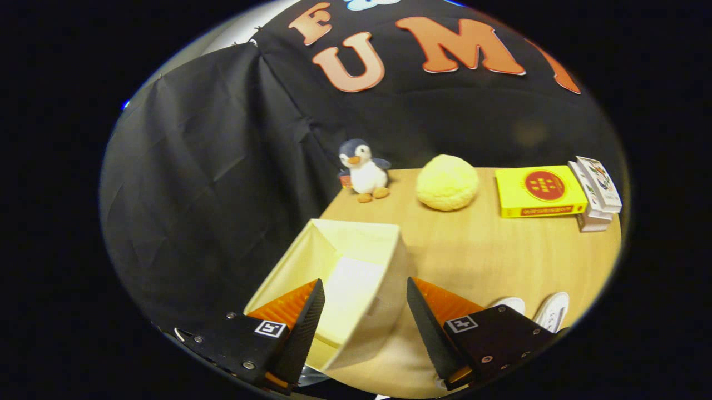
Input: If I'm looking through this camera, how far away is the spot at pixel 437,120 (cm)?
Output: 54.3
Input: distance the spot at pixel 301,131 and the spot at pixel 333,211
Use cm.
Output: 54.7
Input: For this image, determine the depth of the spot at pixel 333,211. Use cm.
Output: 64.0
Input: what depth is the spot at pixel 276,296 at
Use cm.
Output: 28.1
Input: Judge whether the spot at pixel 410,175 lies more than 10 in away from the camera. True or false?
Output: true
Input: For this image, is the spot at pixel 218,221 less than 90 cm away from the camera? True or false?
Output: true
